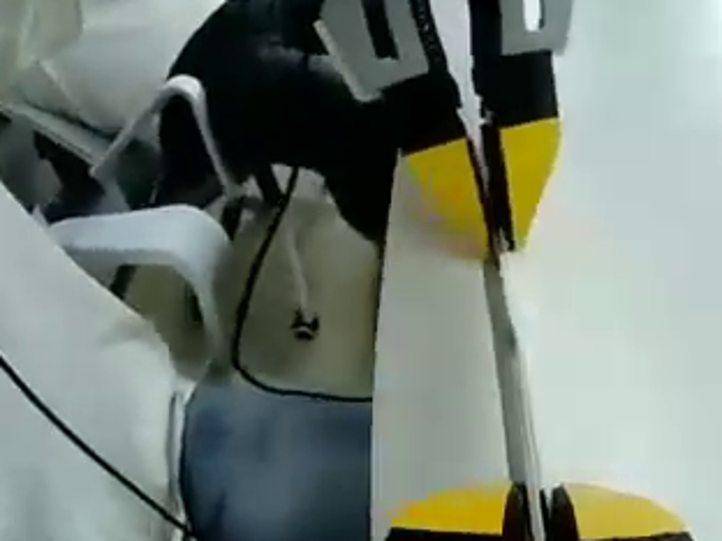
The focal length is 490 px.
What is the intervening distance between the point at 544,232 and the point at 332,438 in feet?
0.83

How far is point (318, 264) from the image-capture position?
1.22 m

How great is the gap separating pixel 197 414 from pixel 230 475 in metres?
0.06

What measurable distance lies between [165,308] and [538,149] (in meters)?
1.23

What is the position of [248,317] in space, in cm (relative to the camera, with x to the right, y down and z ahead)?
(-27.9, 11.1, 117.4)

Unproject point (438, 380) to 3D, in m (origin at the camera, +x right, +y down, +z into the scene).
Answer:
(0.023, 0.034, 0.146)

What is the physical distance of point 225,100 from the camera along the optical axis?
768 mm

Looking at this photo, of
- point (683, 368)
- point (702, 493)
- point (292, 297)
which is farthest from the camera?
point (292, 297)

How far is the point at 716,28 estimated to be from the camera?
0.27 m

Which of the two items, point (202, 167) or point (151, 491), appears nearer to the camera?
point (151, 491)

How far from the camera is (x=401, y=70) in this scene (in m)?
0.14

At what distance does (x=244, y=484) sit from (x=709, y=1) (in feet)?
1.85

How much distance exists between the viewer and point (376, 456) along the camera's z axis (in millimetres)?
135

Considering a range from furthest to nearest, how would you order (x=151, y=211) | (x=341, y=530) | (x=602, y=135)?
(x=151, y=211)
(x=341, y=530)
(x=602, y=135)

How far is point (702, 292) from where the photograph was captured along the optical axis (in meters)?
0.14

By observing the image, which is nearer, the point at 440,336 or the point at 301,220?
the point at 440,336

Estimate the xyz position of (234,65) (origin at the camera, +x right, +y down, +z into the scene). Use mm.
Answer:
(-233, -332, 760)

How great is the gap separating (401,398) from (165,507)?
0.787 feet

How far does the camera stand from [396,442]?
0.450 feet

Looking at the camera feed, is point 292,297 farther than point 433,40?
Yes

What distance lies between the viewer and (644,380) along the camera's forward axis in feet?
0.41

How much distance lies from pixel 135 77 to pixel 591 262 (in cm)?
90.7

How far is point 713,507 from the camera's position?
0.306 ft
